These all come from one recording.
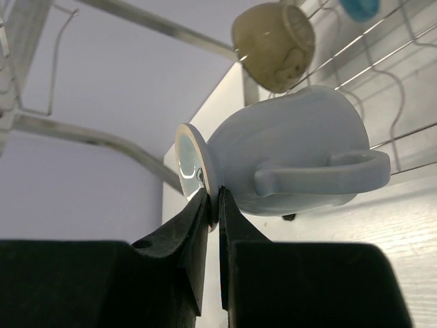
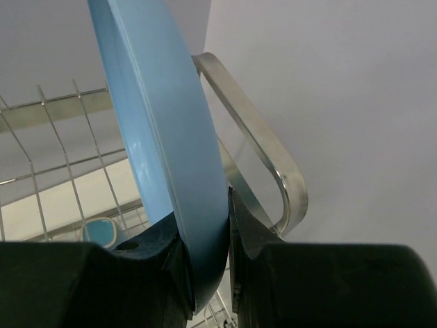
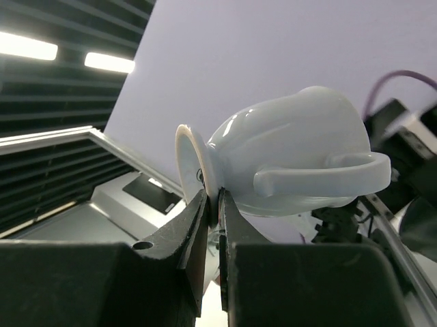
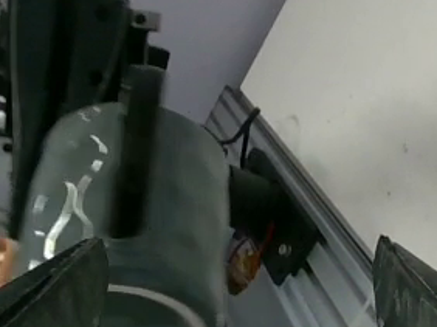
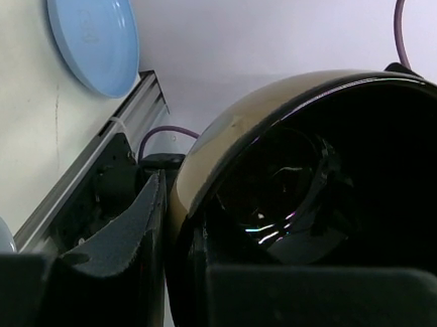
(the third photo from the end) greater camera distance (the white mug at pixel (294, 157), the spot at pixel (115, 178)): the spot at pixel (115, 178)
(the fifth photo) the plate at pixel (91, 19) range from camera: 50.4 centimetres
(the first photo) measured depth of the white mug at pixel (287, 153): 15.0 centimetres
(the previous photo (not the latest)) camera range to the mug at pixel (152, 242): 22.0 centimetres
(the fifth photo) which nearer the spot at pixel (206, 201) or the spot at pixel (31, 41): the spot at pixel (206, 201)
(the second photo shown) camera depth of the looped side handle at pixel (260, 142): 22.0 centimetres
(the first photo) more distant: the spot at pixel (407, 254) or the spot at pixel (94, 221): the spot at pixel (94, 221)
